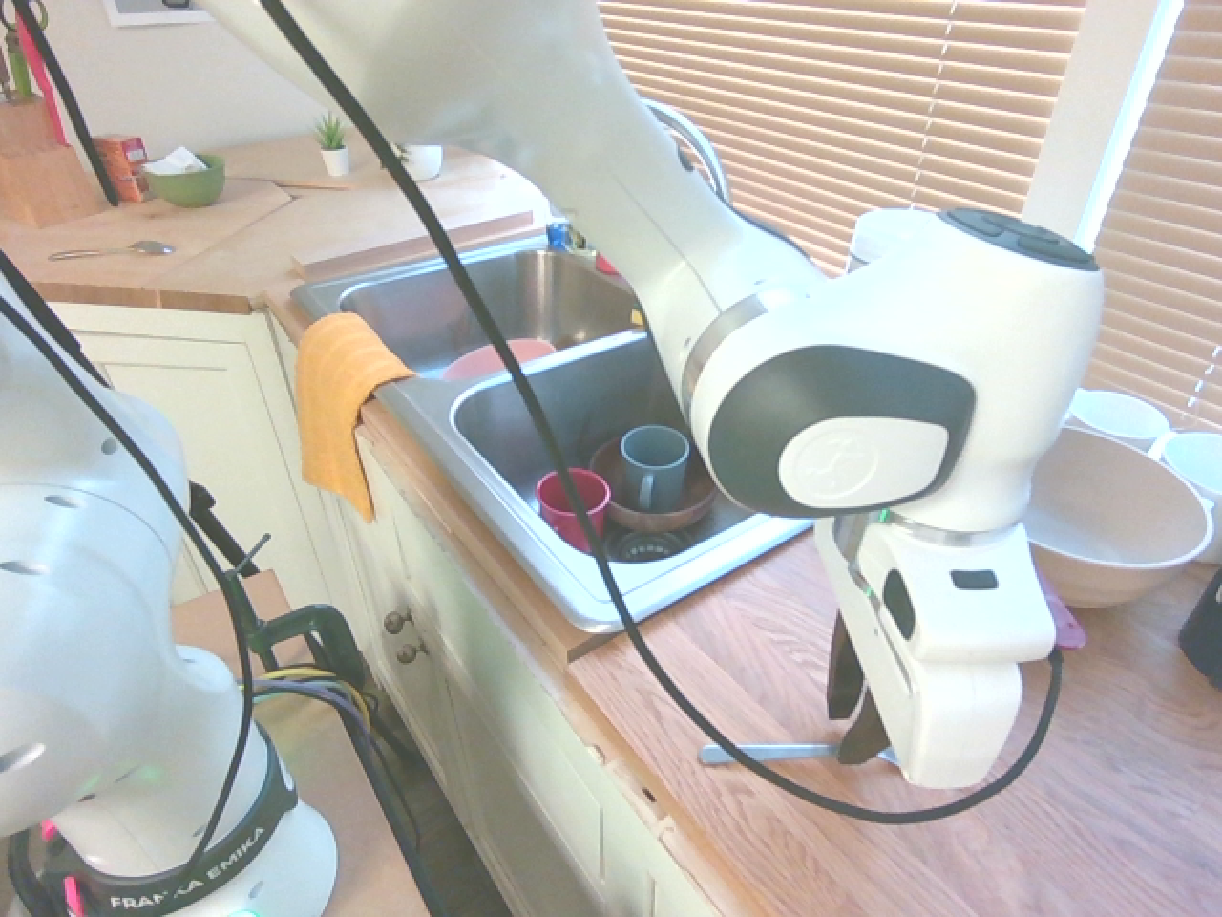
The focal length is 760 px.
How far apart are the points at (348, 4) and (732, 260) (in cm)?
21.2
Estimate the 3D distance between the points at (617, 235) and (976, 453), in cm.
19.1
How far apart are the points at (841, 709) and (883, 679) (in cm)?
12.8
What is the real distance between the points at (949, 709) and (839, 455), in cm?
13.9
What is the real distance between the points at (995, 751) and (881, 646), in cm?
7.3
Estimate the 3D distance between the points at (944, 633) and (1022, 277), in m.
0.153
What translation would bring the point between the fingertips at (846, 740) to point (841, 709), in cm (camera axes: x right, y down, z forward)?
-0.1, -1.7, 1.0
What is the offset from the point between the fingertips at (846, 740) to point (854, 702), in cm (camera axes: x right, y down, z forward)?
0.7, -2.4, 0.5
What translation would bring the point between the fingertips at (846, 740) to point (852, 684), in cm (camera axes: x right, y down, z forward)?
0.2, -3.9, -0.5
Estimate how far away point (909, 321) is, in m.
0.298
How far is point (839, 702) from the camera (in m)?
0.516
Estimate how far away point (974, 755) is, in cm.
35.7
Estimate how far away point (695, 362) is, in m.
0.334
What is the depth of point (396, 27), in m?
0.201
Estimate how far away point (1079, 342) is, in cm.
30.5
